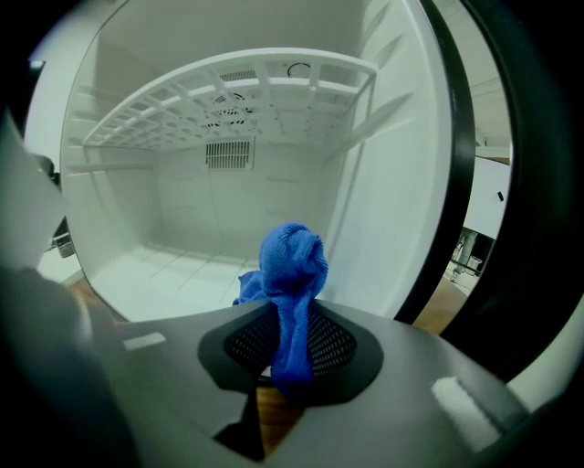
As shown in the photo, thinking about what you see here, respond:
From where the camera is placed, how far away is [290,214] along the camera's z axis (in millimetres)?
251

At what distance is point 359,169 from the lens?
0.083 metres

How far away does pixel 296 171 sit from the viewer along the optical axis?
0.228 metres

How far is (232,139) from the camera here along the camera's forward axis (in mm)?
212

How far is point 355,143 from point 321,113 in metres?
0.061

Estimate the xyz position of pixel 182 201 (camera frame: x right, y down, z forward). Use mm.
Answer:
(-240, -61, 246)

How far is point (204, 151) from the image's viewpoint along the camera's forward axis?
0.218m

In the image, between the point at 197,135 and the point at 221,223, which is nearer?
the point at 197,135

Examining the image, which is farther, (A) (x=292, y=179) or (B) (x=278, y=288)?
(A) (x=292, y=179)

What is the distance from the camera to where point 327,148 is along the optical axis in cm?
17.5

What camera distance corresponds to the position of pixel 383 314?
65 millimetres

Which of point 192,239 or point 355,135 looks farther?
point 192,239

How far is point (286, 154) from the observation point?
0.220 meters

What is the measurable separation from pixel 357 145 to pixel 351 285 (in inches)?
3.88

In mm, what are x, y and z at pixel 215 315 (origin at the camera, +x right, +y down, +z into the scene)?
(-46, 50, 66)

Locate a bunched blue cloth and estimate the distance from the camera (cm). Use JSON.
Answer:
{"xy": [292, 274], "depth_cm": 8.8}

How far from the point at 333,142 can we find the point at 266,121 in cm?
8.4

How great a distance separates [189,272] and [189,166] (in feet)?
0.679
